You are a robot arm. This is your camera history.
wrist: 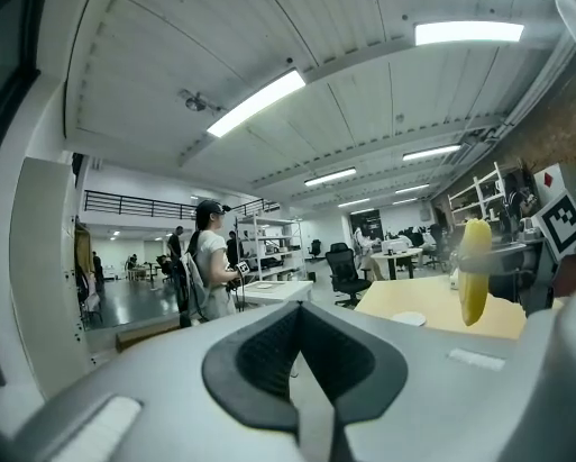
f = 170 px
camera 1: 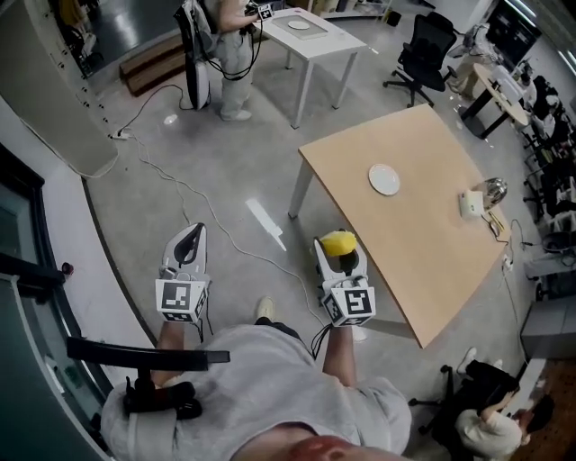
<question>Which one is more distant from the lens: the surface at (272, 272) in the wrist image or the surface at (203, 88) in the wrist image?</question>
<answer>The surface at (272, 272) in the wrist image</answer>
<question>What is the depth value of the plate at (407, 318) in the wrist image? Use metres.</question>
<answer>0.62 m</answer>
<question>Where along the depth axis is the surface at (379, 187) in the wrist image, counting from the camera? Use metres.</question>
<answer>4.88 m</answer>
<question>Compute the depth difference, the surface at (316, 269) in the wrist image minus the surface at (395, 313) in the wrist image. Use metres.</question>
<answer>5.65 m</answer>
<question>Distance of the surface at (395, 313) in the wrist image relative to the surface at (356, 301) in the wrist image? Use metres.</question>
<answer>1.94 m</answer>
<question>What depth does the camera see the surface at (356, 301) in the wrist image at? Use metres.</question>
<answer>2.46 m</answer>
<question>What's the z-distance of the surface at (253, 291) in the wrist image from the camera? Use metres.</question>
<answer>1.62 m</answer>
